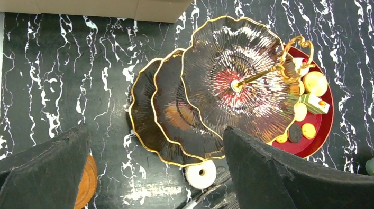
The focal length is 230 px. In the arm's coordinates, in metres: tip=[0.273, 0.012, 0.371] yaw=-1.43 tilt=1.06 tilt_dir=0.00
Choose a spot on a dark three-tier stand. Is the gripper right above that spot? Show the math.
Dark three-tier stand: at (219, 92)
Where the gripper would land: (116, 134)
Gap right in the image ≈ 0.104 m
Gap up in the image ≈ 0.048 m
Image right, in the arm's axes = (cos(yaw), sin(yaw)) = (cos(-1.43), sin(-1.43)) = (0.140, -0.990)
Image up, in the arm's axes = (-sin(yaw), cos(yaw)) = (0.990, 0.140)
Move = gap right × image right + gap up × image up = 0.104 × (0.140, -0.990) + 0.048 × (0.990, 0.140) = (0.062, -0.096) m
Target = tip + move = (0.273, 0.012) + (0.062, -0.096) = (0.335, -0.084) m
Length of the move = √(0.062² + (-0.096)²) = 0.114 m
Lined up (within 0.02 m)? 0.114 ≥ 0.02, so no
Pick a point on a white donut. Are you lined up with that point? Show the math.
White donut: at (201, 173)
Where the gripper would land: (116, 134)
Gap right in the image ≈ 0.188 m
Gap up in the image ≈ -0.085 m
Image right, in the arm's axes = (cos(yaw), sin(yaw)) = (cos(-1.43), sin(-1.43)) = (0.140, -0.990)
Image up, in the arm's axes = (-sin(yaw), cos(yaw)) = (0.990, 0.140)
Move = gap right × image right + gap up × image up = 0.188 × (0.140, -0.990) + (-0.085) × (0.990, 0.140) = (-0.058, -0.198) m
Target = tip + move = (0.273, 0.012) + (-0.058, -0.198) = (0.215, -0.186) m
Length of the move = √((-0.058)² + (-0.198)²) = 0.206 m
Lined up (within 0.02 m)? 0.206 ≥ 0.02, so no
